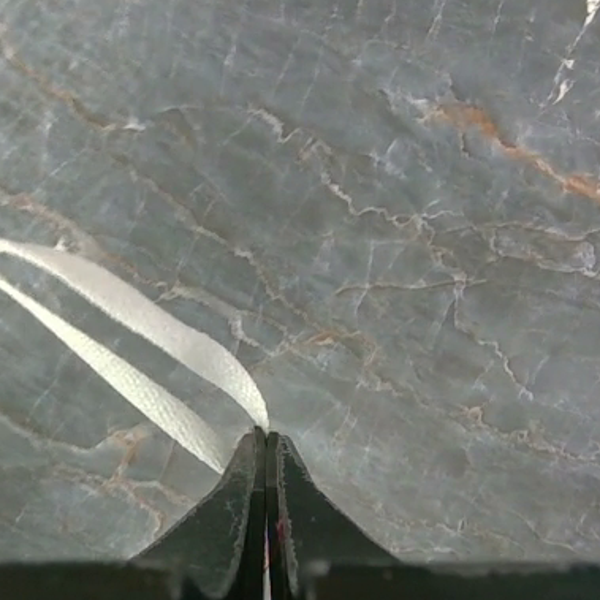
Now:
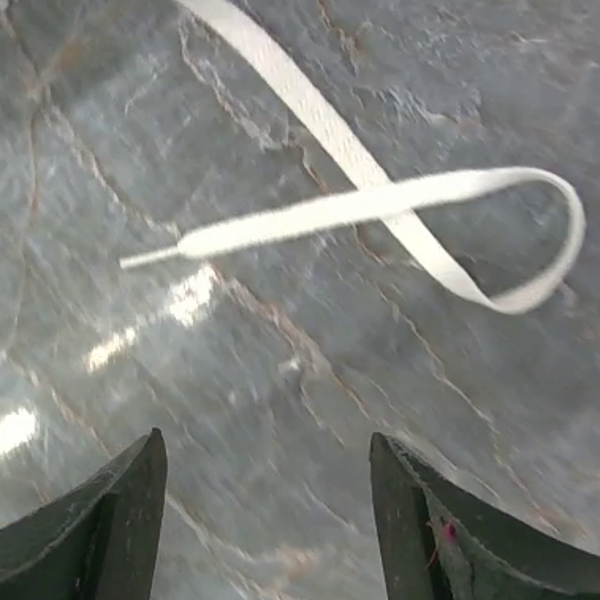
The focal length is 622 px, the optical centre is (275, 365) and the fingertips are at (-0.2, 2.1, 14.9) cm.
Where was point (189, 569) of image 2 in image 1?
[33, 479]
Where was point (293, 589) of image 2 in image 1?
[135, 472]
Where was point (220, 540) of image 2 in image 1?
[52, 441]
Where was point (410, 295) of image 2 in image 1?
[141, 156]
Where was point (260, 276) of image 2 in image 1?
[2, 169]
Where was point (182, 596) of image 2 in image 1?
[35, 509]
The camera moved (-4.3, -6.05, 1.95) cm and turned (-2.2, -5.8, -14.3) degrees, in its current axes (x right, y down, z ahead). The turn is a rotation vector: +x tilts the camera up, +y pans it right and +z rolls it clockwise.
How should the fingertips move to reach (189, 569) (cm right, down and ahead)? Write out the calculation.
Match in image 1: (33, 479)
Lens distortion: small
With the camera's turn undone = (33, 479) rotated by (2.2, 5.8, 14.3) degrees = (87, 398)
Shift in y = 398 - 569 = -171 px
Pixels from centre = 398 - 365 = 33 px
Depth = (focal length * move down - pixels from centre * move ahead) / shift = (622 * (-6.05) - 33 * 1.95) / (-171) = (-3763.1 - 64.35) / (-171) = -3827.45 / (-171) = 22.4 cm
Right of the camera = (x - centre x) * depth / focal length = (189 - 275) * 22.4 / 622 = -3.1 cm
Down from the camera = (y - centre y) * depth / focal length = (569 - 365) * 22.4 / 622 = 7.3 cm
From the fingertips = (right, down, depth) - fingertips = (-3.1, 7.3, 22.4) - (-0.2, 2.1, 14.9) = (-2.9, 5.2, 7.5) cm
Between the fingers? no
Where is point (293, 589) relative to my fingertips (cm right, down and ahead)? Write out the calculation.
Match in image 1: (135, 472)
Lens distortion: small
With the camera's turn undone = (135, 472) rotated by (2.2, 5.8, 14.3) degrees = (181, 417)
Shift in y = 417 - 589 = -172 px
Pixels from centre = 417 - 365 = 52 px
Depth = (focal length * move down - pixels from centre * move ahead) / shift = (622 * (-6.05) - 52 * 1.95) / (-172) = (-3763.1 - 101.4) / (-172) = -3864.5 / (-172) = 22.5 cm
Right of the camera = (x - centre x) * depth / focal length = (293 - 275) * 22.5 / 622 = 0.7 cm
Down from the camera = (y - centre y) * depth / focal length = (589 - 365) * 22.5 / 622 = 8.1 cm
From the fingertips = (right, down, depth) - fingertips = (0.7, 8.1, 22.5) - (-0.2, 2.1, 14.9) = (0.9, 6.0, 7.6) cm
Between the fingers? no
